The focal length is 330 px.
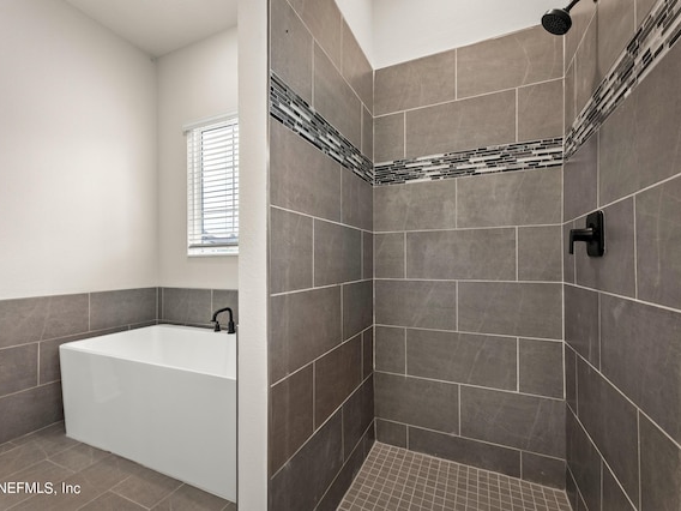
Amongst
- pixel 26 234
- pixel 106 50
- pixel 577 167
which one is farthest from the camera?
pixel 106 50

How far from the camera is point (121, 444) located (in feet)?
6.11

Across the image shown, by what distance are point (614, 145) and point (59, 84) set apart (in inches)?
127

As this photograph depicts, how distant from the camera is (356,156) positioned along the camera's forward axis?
5.87 feet

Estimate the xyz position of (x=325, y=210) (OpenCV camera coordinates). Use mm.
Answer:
(-67, -196, 1445)

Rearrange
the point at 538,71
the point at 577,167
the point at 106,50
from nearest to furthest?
1. the point at 577,167
2. the point at 538,71
3. the point at 106,50

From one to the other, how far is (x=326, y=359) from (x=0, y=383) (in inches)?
83.4

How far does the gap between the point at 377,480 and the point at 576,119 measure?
1947 mm

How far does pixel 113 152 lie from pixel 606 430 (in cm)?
343

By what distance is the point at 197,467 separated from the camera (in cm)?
162

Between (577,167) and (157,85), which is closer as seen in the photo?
(577,167)

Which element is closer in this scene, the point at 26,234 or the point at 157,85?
the point at 26,234

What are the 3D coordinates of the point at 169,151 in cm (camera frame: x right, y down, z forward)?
(-154, -93, 294)

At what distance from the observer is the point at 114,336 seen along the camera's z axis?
95.5 inches

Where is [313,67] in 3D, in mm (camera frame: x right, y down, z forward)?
(-113, -770, 1357)

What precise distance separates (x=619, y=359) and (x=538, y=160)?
41.6 inches

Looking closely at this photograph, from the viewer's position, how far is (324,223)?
4.71 ft

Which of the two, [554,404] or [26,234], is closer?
[554,404]

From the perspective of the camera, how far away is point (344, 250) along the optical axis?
5.33ft

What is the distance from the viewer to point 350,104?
1.71 meters

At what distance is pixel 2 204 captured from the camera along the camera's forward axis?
6.57 ft

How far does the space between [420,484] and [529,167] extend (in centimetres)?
169

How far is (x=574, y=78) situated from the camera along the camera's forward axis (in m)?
1.49
